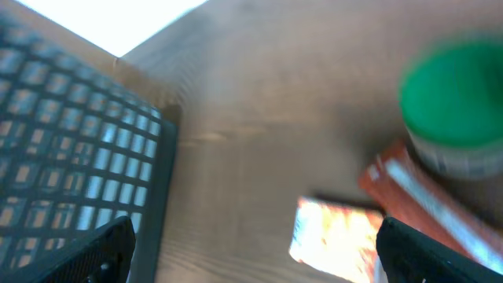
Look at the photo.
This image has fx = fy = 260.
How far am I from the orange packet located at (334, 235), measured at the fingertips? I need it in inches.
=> Approximately 5.6 inches.
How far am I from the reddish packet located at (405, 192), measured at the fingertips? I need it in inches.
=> Approximately 6.2 inches.
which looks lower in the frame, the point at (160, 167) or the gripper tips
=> The gripper tips.
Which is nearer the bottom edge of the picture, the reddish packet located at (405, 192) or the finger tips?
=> The finger tips.
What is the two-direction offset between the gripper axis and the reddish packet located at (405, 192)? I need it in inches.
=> Right 4.7 inches, down 2.0 inches.
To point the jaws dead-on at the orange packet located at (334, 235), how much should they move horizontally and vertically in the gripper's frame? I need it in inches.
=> Right 2.7 inches, down 3.6 inches.
